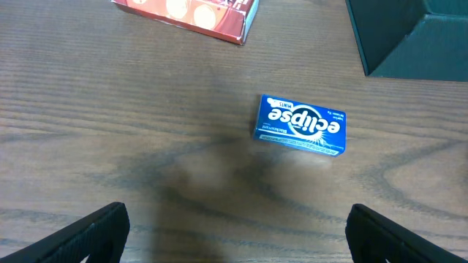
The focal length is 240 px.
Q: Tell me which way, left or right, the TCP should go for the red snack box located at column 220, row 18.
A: Going by the photo, left.
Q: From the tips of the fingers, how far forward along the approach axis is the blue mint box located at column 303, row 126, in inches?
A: 4.3in forward.
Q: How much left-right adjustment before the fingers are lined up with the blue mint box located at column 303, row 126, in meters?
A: It comes to 0.057m right.
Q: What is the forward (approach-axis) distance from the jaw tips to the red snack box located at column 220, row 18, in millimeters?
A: Approximately 181mm.
